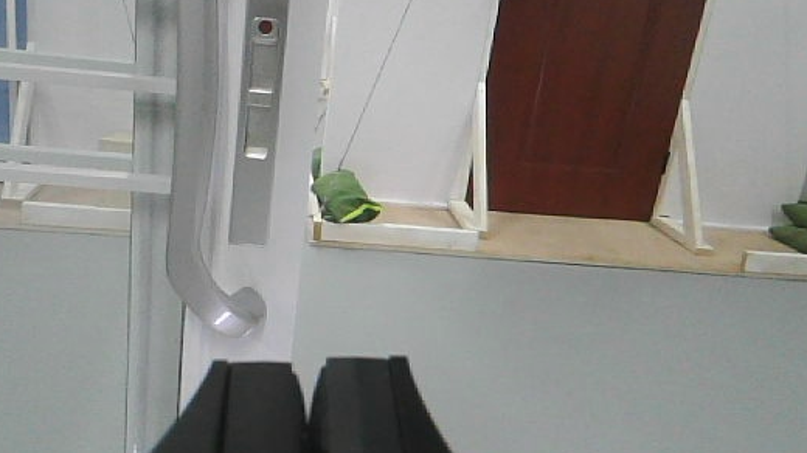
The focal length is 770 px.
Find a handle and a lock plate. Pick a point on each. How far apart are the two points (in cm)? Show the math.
Handle: pixel (193, 159), depth ≈ 47.4 cm
Lock plate: pixel (261, 81), depth ≈ 49.7 cm
Difference across the image ≈ 6.6 cm
Depth difference = 49.7 − 47.4 = 2.3 cm
Distance = √(difference across the image² + depth difference²) = √(6.6² + 2.3²) = 7.0 cm
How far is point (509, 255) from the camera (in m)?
2.854
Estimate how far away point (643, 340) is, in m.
2.287
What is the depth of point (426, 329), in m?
2.216
